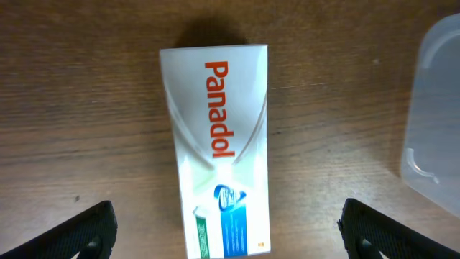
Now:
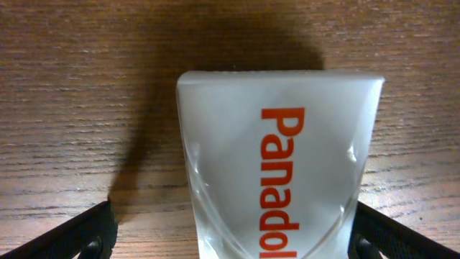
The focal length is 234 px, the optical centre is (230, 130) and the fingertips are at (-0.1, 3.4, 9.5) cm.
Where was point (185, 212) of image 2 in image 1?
[167, 151]
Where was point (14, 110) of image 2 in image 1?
[56, 81]
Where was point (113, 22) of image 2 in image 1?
[121, 25]
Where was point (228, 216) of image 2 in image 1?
[192, 128]
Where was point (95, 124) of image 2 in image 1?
[108, 88]
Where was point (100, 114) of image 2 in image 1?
[112, 82]
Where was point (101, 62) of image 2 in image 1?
[114, 49]
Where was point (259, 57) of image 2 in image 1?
[209, 43]
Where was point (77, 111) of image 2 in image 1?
[97, 81]
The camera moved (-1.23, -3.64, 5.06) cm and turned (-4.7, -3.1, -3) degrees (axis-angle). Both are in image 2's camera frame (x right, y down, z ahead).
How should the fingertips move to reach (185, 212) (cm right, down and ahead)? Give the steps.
Same point in image 1: (167, 151)
Lens distortion: small
With the camera's turn undone = (167, 151) rotated by (4.7, 3.1, 3) degrees = (180, 129)
Disparity in y = 129 - 212 = -83 px
Pixels from centre = 129 - 130 = -1 px
Depth = (focal length × move down - pixels from centre × move ahead) / disparity = (234 × (-3.64) - (-1) × 5.06) / (-83) = (-851.76 - (-5.06)) / (-83) = -846.7 / (-83) = 10.2 cm
Right of the camera = (x - centre x) × depth / focal length = (185 - 230) × 10.2 / 234 = -2.0 cm
Down from the camera = (y - centre y) × depth / focal length = (212 - 130) × 10.2 / 234 = 3.6 cm
Offset = (right, down, depth) - fingertips = (-2.0, 3.6, 10.2) - (-0.1, 3.4, 9.5) = (-1.9, 0.2, 0.7) cm
Would the fingertips close on that exact spot? yes
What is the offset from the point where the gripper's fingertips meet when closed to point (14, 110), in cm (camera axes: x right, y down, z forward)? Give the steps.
Same point in image 1: (56, 81)
Lens distortion: small
With the camera's turn undone = (56, 81) rotated by (4.7, 3.1, 3) degrees = (75, 54)
Disparity in x = 75 - 14 = 61 px
Pixels from centre = 75 - 230 = -155 px
Depth = (focal length × move right - pixels from centre × move ahead) / disparity = (234 × (-1.23) - (-155) × 5.06) / 61 = (-287.82 - (-784.3)) / 61 = 496.48 / 61 = 8.1 cm
Right of the camera = (x - centre x) × depth / focal length = (14 - 230) × 8.1 / 234 = -7.5 cm
Down from the camera = (y - centre y) × depth / focal length = (110 - 130) × 8.1 / 234 = -0.7 cm
Offset = (right, down, depth) - fingertips = (-7.5, -0.7, 8.1) - (-0.1, 3.4, 9.5) = (-7.4, -4.1, -1.4) cm
Would the fingertips close on that exact spot? no
